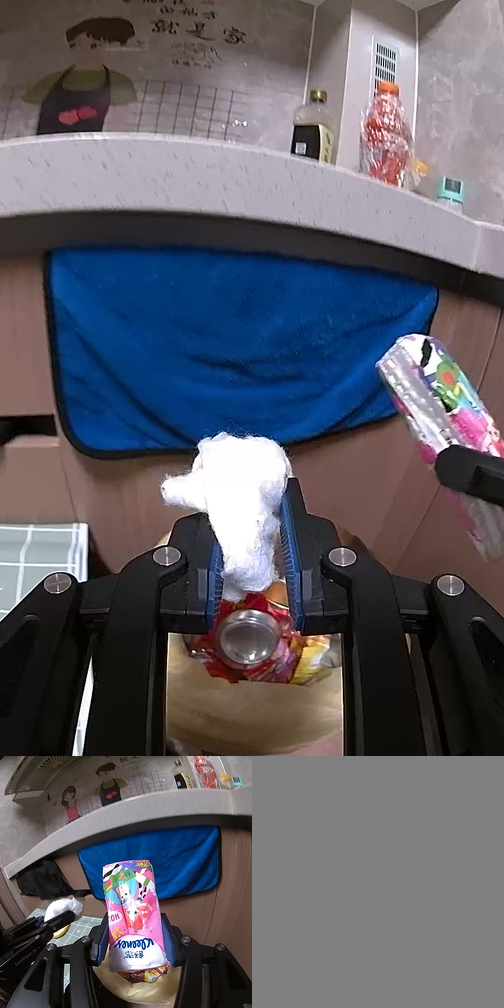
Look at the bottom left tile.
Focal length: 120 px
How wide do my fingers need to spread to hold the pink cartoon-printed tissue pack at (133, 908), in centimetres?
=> 5 centimetres.
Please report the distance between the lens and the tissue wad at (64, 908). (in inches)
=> 6 inches.
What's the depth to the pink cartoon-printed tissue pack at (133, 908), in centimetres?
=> 10 centimetres.
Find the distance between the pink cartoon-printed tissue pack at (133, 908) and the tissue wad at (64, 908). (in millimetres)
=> 116 millimetres.
